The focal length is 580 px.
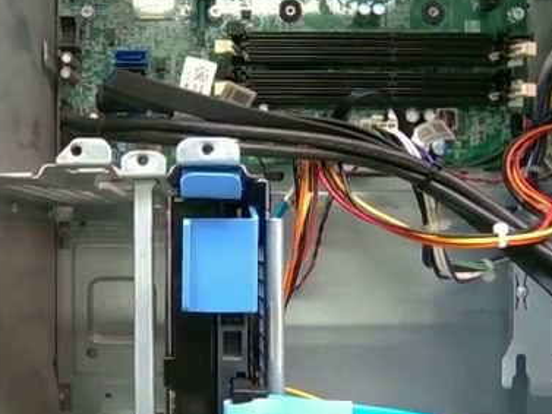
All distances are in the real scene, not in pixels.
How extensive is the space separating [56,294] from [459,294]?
220mm

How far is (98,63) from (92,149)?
157 mm

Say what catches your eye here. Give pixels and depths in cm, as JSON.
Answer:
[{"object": "disk", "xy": [218, 310], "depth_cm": 15.7}]

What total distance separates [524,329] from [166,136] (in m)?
0.181

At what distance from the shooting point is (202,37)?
0.301 metres

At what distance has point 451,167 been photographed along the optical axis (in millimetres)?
309

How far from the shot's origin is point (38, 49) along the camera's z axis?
10.17 inches

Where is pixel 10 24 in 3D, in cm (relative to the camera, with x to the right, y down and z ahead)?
(-10.5, -7.2, 22.2)

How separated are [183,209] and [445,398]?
0.228m

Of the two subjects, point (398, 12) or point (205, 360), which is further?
point (398, 12)

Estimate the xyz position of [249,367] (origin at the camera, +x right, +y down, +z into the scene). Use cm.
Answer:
(-0.8, 4.6, 16.4)

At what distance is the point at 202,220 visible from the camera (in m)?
0.158

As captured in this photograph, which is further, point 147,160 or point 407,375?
point 407,375

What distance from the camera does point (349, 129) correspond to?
0.251m

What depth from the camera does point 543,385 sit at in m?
0.271

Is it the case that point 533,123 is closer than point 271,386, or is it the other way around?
point 271,386

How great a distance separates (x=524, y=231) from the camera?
22.8 cm

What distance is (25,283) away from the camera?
24.1 cm
